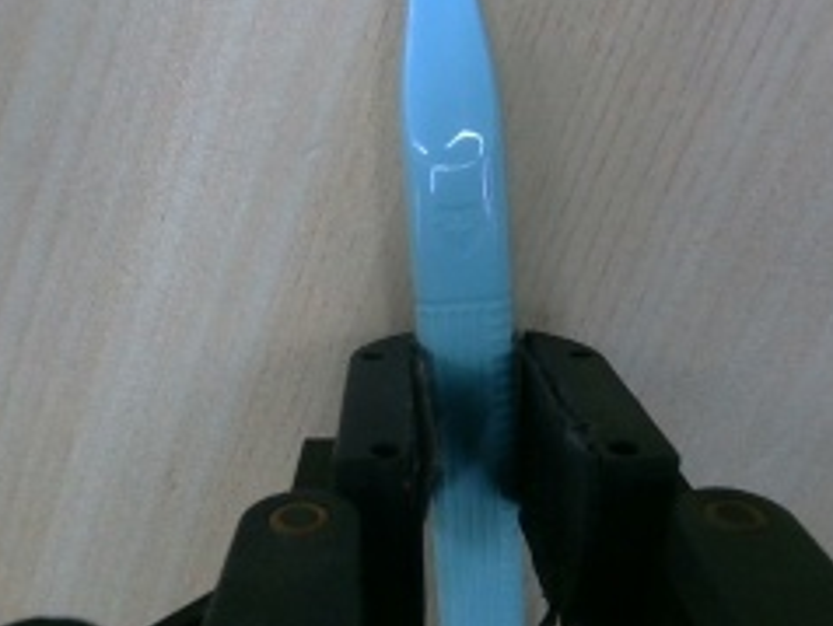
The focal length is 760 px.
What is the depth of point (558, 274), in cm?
10.5
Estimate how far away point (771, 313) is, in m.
0.106
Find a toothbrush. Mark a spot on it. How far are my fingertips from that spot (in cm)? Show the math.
Where the fingertips would meet: at (474, 393), depth ≈ 11.4 cm
Toothbrush: at (453, 124), depth ≈ 8.7 cm
Ahead = object depth - fingertip depth = 8.7 - 11.4 = -2.7 cm
Right of the fingertips ≈ -0.5 cm
Down from the fingertips ≈ -3.3 cm
Straight-line distance = √(ahead² + right² + down²) = √((-2.7)² + (-0.5)² + (-3.3)²) = 4.3 cm
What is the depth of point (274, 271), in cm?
10.6
